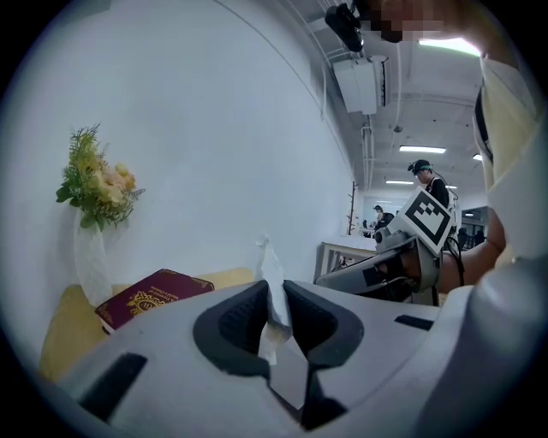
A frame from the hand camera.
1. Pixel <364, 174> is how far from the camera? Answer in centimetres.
305.1 centimetres, roughly.
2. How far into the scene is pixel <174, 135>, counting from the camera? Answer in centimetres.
27.3 centimetres.
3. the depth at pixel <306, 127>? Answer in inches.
I'd estimate 33.2 inches.
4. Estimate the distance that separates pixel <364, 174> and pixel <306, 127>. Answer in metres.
That's roughly 3.198 metres.
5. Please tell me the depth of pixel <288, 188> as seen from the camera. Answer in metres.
The camera is 0.719 metres from pixel <288, 188>.
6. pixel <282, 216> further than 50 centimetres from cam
yes
